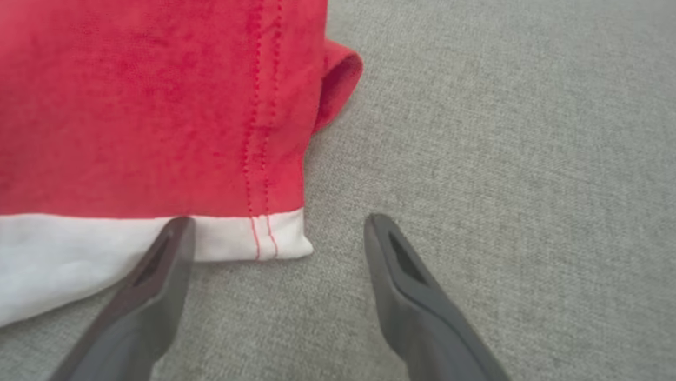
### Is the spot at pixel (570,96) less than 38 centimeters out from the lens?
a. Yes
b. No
a

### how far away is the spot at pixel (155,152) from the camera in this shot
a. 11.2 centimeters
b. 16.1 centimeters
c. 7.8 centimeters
a

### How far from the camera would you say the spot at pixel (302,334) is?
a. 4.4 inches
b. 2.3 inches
a

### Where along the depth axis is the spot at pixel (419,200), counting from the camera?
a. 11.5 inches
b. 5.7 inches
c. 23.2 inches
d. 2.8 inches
b

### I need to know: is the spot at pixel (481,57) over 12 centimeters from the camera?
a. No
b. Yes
b

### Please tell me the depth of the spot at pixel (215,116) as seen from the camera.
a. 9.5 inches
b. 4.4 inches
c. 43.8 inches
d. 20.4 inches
b

